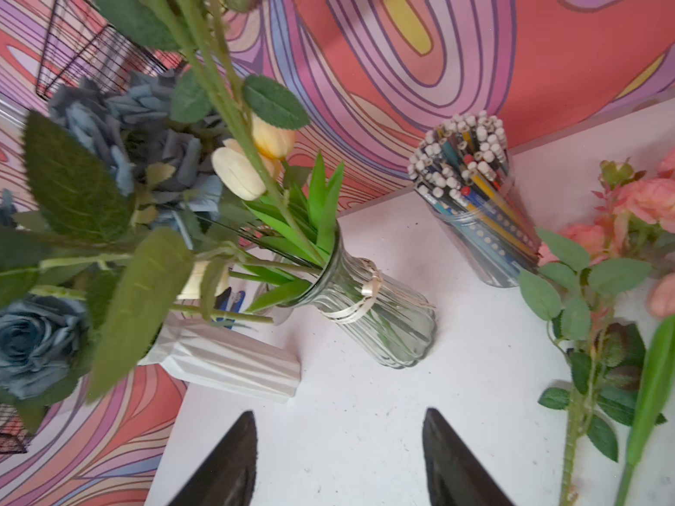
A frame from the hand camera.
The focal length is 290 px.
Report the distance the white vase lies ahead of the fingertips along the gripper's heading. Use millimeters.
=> Estimated 245 millimeters.
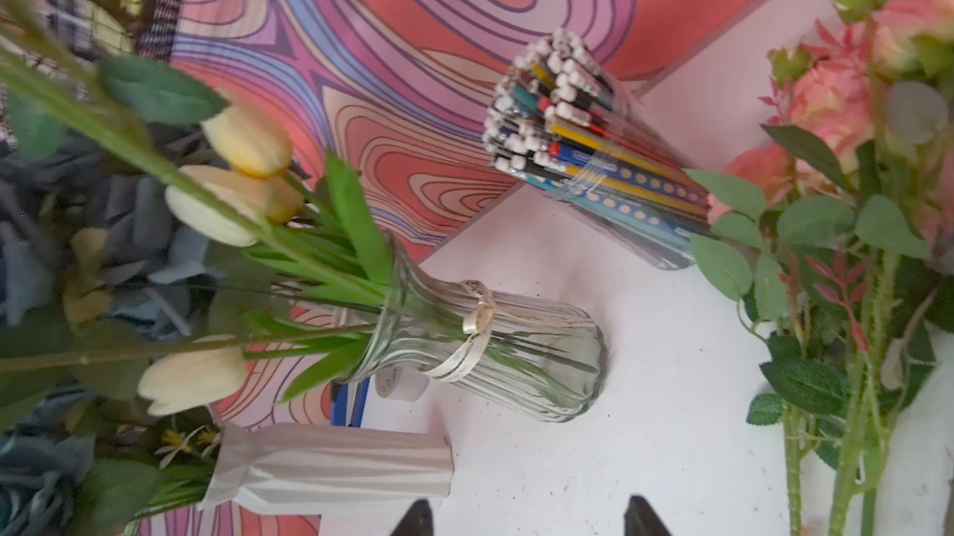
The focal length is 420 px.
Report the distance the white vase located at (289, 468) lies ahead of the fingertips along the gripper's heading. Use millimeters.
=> Estimated 220 millimeters.
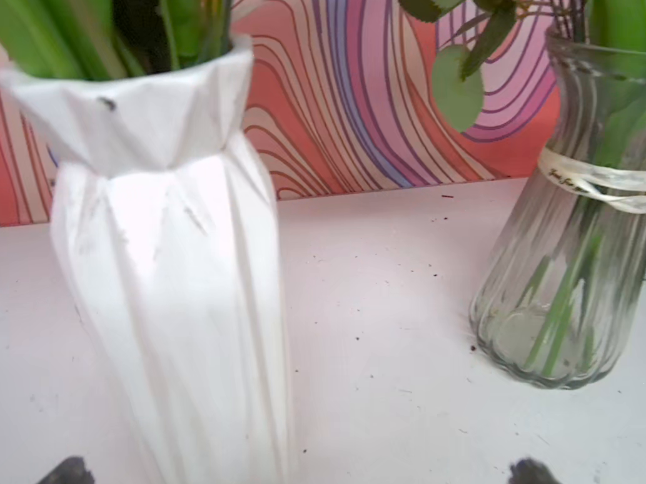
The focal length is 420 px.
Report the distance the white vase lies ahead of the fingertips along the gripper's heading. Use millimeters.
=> Estimated 45 millimeters.
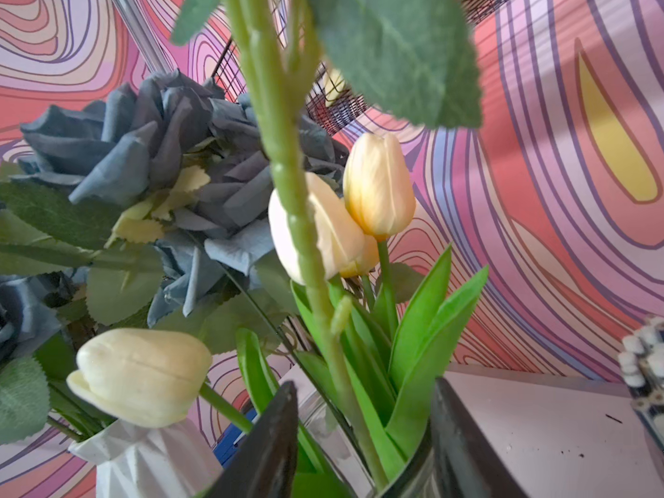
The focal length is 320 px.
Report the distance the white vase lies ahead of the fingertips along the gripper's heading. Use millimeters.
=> Estimated 86 millimeters.
